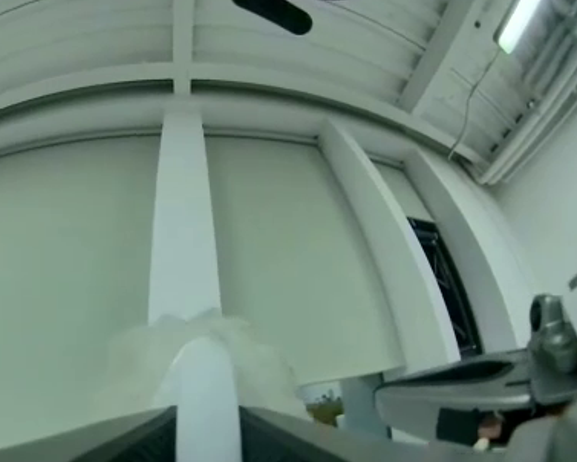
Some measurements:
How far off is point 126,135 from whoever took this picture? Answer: 116.1 cm
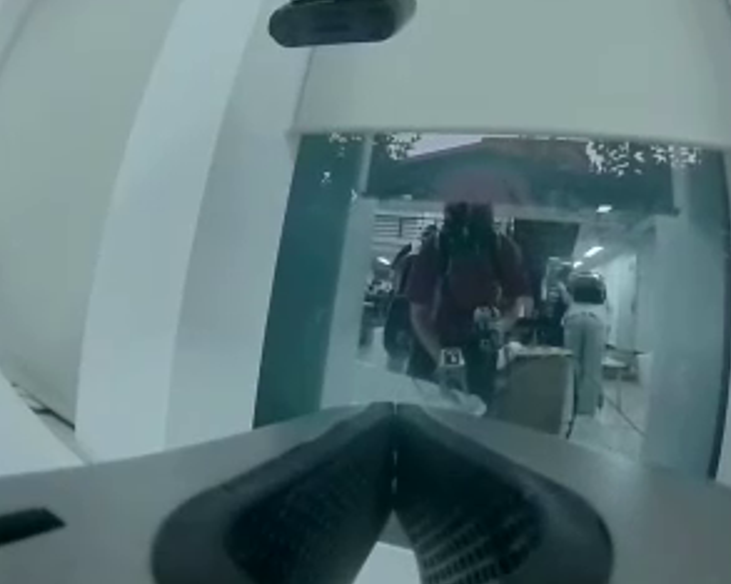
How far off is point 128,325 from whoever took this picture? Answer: 49.0 cm
